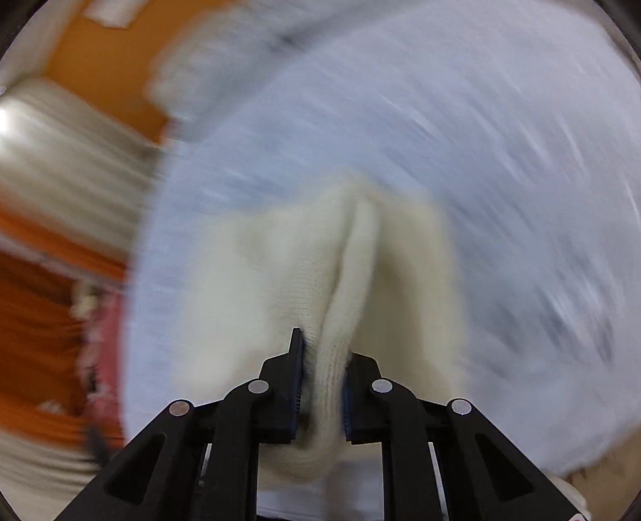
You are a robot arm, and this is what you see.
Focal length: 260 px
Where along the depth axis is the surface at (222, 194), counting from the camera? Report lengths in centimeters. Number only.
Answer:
41.8
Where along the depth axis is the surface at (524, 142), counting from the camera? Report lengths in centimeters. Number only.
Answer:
16.3
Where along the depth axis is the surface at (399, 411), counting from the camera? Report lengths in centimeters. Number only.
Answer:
6.4
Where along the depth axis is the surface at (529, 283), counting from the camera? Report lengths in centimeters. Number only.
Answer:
13.7
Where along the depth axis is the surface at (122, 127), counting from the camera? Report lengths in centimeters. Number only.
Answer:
157.8
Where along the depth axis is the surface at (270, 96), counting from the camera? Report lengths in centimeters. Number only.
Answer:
48.5
